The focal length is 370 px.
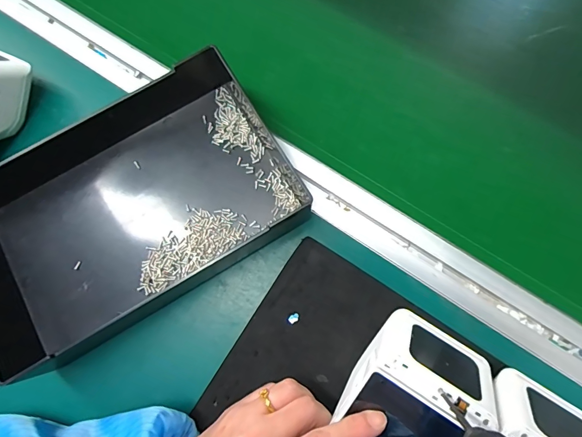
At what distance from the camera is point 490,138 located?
1.134 ft

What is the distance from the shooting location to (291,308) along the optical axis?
302 mm

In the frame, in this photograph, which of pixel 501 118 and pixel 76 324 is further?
pixel 501 118

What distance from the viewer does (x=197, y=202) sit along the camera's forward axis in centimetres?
32.9

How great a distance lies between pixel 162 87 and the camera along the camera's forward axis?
0.32 meters

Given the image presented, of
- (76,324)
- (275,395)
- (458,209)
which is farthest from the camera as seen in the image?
(458,209)

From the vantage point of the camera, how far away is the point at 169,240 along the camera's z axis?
0.32m

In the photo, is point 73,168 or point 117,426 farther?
point 73,168

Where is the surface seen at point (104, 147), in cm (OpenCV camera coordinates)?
(-17.2, -6.5, 34.0)

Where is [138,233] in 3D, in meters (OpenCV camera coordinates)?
(-0.133, 0.013, 0.323)

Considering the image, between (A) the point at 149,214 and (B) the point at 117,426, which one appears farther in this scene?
(A) the point at 149,214

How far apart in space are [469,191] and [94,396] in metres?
0.37

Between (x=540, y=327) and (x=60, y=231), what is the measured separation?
1.378ft

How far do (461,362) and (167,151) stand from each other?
0.29m

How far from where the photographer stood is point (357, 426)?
8.77 inches

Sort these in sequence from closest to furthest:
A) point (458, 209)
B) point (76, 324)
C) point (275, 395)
1. point (275, 395)
2. point (76, 324)
3. point (458, 209)

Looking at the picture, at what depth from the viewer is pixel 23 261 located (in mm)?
320

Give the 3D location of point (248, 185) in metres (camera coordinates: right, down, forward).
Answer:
(-0.037, -0.029, 0.327)

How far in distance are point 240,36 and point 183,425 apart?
1.162ft

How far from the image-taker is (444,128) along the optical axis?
0.35m

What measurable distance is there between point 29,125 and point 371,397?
0.43 m

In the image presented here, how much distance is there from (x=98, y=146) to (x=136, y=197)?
6.1 cm

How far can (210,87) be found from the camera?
34.9 centimetres
